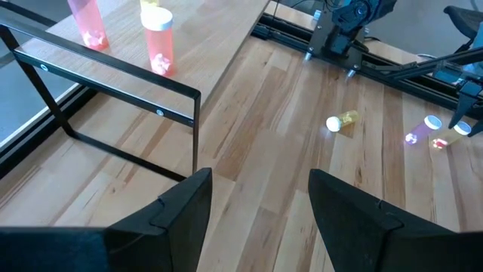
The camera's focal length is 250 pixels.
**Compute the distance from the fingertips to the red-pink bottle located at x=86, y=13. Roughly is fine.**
25 cm

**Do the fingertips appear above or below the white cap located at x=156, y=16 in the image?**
below

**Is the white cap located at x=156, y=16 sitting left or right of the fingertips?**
left

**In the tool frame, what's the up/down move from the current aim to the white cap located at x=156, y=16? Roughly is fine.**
up by 8 cm

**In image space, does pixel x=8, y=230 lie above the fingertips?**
no

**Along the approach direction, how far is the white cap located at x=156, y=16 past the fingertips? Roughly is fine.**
14 cm

